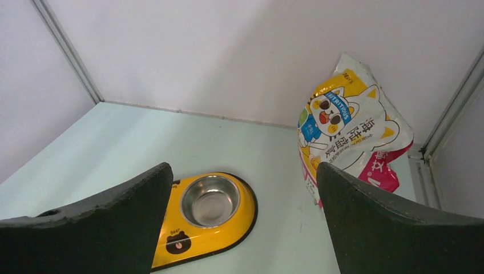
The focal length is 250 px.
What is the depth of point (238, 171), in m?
0.672
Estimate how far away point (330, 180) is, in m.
0.126
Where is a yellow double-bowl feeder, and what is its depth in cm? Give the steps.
Location: (210, 217)
Endpoints: (188, 178), (209, 255)
Apparent size = √((209 - 188)² + (255 - 178)²) = 80 px
Physical size ≈ 18.5 cm
Depth = focal length × physical size / apparent size = 250 × 18.5 / 80 = 57.8 cm
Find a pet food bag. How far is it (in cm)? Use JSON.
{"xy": [355, 132], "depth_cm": 44.8}
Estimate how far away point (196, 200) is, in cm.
60.5
